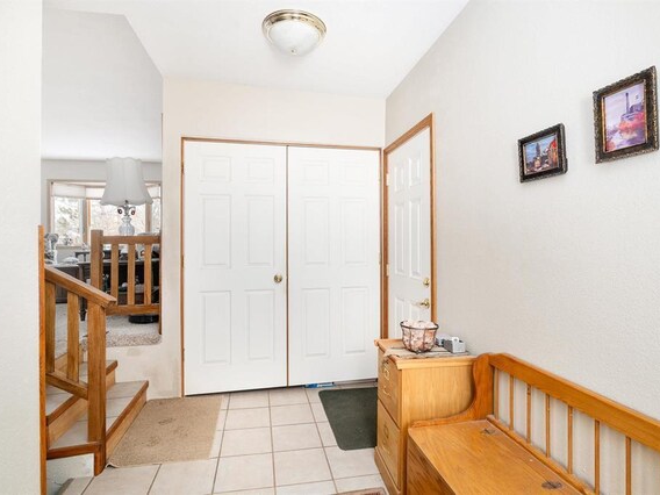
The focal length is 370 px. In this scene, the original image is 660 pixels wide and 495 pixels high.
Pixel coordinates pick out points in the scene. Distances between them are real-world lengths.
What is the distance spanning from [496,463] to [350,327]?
1.92 metres

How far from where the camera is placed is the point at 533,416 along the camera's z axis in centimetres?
145

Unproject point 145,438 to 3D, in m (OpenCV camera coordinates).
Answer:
(-1.15, 1.19, 2.30)

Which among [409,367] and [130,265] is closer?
[409,367]

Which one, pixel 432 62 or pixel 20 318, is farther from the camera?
pixel 432 62

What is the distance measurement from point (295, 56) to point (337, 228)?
1.35 metres

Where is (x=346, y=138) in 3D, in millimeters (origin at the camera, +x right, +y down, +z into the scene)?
(150, -941, 3159)

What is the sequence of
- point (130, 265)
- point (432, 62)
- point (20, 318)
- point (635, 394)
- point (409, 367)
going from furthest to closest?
point (130, 265) > point (432, 62) > point (409, 367) > point (20, 318) > point (635, 394)

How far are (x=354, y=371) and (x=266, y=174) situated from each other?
1.85 meters

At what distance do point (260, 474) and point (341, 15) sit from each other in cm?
255

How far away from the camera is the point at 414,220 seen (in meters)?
2.56

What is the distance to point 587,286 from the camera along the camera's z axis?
1191 millimetres

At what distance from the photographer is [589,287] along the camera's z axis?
118cm

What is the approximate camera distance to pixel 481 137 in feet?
5.82

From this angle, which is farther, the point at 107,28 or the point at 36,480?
the point at 107,28

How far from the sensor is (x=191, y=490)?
1840 mm

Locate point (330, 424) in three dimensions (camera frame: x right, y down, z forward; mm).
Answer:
(7, 1203, 2483)

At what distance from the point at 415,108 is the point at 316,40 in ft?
2.69

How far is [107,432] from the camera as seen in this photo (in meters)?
2.12

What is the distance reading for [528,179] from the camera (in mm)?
1451

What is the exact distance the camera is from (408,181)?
2.67 metres

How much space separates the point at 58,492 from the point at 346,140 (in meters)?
2.95

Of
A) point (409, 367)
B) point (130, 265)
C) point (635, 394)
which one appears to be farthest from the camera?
point (130, 265)
